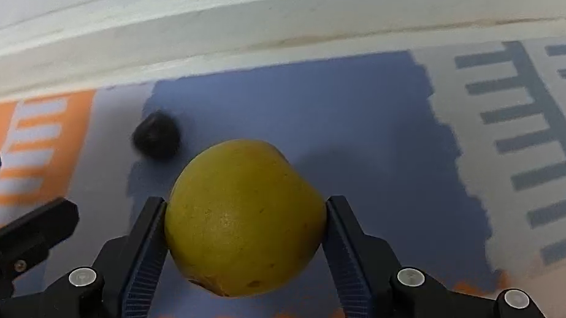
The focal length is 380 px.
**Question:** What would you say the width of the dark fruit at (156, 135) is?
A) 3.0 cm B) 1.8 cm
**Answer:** A

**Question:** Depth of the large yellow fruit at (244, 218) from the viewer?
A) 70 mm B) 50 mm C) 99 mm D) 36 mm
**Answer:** C

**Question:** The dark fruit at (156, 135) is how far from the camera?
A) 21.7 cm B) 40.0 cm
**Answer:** A

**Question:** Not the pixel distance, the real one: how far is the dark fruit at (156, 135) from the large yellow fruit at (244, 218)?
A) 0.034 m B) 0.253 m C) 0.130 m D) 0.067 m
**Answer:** C

